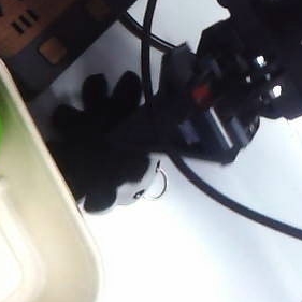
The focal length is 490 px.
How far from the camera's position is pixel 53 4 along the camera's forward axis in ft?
0.965

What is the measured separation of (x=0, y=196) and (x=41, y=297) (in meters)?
0.066

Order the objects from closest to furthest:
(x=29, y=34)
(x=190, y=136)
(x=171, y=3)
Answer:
(x=190, y=136) → (x=29, y=34) → (x=171, y=3)

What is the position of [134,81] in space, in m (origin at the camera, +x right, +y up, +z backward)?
(-0.010, 0.045, -0.315)

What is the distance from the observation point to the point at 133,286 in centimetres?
33.9

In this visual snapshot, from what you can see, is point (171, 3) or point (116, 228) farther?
point (171, 3)

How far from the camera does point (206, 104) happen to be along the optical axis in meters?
0.206

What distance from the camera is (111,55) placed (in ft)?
1.143

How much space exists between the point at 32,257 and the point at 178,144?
0.409 ft

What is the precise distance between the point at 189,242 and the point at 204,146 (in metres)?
0.151

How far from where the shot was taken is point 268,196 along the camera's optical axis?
408mm

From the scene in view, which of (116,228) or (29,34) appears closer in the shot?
(29,34)

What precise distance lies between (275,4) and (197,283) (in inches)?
8.61

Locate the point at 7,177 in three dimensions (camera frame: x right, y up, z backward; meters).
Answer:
(-0.088, -0.016, -0.301)

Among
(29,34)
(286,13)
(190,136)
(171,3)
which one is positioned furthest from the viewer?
(171,3)

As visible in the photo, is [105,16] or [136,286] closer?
[105,16]

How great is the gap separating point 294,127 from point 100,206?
0.701ft

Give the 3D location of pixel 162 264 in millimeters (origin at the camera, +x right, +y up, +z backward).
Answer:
(8, -81, -352)

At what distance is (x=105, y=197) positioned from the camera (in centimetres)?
29.8

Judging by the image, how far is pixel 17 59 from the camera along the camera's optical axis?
0.922ft

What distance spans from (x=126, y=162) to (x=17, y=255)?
3.45 inches

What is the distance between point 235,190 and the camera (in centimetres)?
39.1

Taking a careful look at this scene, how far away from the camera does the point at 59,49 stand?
11.56 inches
